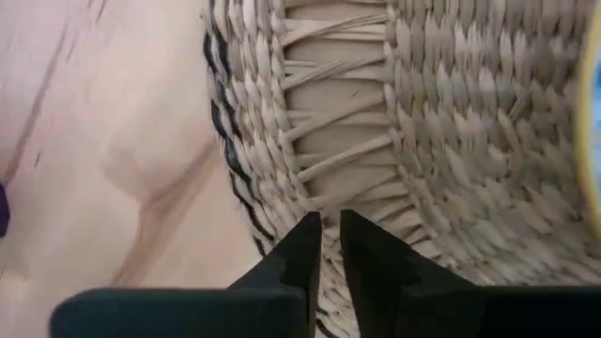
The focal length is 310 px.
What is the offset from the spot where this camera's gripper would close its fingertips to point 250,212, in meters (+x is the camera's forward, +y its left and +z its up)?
(0.013, 0.031, 0.003)

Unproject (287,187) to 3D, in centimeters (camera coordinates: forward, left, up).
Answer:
(11.2, 0.6, -0.6)

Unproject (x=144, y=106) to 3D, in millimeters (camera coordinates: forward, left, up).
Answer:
(134, 70, 29)

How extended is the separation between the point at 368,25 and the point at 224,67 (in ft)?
0.172

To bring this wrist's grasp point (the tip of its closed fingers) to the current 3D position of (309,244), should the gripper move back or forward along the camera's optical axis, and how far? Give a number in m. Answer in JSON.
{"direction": "back", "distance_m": 0.033}

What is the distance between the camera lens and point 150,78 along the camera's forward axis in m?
0.129

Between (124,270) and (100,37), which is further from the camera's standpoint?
(124,270)

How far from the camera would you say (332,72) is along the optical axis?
0.103 m

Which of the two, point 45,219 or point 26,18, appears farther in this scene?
point 45,219

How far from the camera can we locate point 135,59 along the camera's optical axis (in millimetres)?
129

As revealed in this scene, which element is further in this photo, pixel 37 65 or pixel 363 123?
pixel 37 65

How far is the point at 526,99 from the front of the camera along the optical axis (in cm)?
8.7

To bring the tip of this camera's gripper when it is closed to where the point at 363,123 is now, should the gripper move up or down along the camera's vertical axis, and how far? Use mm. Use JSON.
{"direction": "up", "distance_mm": 36}

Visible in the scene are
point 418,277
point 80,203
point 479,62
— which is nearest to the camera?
point 418,277

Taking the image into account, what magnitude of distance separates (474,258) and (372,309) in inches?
2.18

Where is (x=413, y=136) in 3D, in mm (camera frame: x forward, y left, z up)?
(100, -36, 12)

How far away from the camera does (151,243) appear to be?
5.97 inches

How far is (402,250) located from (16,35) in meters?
0.195

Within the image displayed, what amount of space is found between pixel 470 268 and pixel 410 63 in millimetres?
74

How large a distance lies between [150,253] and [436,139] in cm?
14.2

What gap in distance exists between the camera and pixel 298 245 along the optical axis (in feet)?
0.247

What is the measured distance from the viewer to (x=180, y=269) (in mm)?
150

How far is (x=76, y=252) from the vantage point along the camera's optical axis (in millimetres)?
169

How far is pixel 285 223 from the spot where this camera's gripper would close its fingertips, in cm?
1.8

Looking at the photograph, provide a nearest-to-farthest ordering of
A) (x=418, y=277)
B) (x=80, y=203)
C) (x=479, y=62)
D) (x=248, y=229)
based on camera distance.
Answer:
1. (x=418, y=277)
2. (x=479, y=62)
3. (x=248, y=229)
4. (x=80, y=203)

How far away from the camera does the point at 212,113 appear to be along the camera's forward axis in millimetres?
123

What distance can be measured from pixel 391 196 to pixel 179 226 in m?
0.098
